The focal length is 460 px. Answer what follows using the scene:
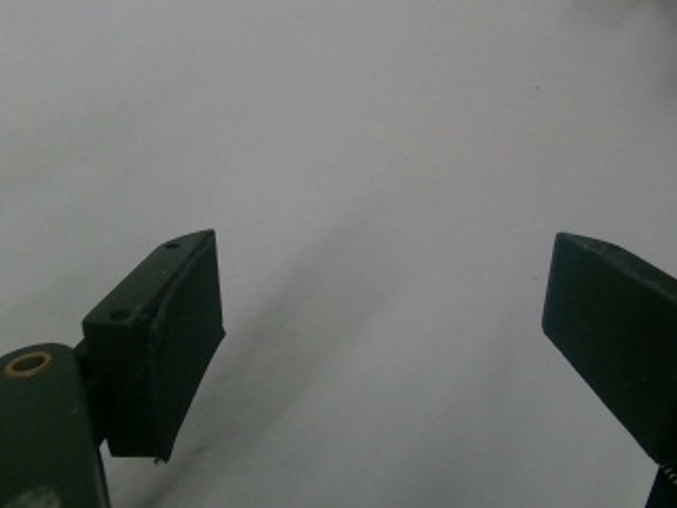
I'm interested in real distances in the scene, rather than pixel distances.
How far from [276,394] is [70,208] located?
3.35 inches

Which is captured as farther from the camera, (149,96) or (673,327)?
(149,96)

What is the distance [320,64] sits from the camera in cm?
18.7

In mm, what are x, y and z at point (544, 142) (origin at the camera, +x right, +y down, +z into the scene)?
(91, -49, 202)

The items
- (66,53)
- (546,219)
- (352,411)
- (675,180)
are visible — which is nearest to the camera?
(352,411)

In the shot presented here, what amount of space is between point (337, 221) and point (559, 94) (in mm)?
135

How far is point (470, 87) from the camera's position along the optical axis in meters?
0.203

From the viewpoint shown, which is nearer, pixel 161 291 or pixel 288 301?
pixel 161 291

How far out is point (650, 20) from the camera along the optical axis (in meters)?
0.259

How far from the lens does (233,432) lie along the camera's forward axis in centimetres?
12.9

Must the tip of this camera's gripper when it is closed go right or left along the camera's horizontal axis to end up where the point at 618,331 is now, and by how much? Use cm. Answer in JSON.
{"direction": "right", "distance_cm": 4.1}

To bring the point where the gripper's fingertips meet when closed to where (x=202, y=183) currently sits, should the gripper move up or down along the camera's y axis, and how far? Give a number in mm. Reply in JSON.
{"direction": "up", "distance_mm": 26}

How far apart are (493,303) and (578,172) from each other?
0.265ft

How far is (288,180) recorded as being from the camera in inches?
6.43

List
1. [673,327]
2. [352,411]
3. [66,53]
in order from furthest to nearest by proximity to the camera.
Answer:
1. [66,53]
2. [352,411]
3. [673,327]

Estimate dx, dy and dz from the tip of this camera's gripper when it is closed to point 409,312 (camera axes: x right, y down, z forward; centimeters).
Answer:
(1.5, 1.8, 4.5)

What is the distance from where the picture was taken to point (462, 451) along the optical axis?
5.62 inches

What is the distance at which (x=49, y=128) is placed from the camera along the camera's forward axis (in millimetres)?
149

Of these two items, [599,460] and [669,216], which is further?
[669,216]

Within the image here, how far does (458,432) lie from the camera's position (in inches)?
5.69

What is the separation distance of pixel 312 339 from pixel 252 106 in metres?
0.089

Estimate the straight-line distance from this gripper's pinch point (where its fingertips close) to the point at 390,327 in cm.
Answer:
4.7

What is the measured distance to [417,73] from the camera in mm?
199

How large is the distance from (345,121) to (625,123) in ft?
0.464

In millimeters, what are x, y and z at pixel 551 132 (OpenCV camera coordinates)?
(95, -55, 206)

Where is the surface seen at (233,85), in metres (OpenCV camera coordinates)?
(-0.040, -0.063, 0.173)
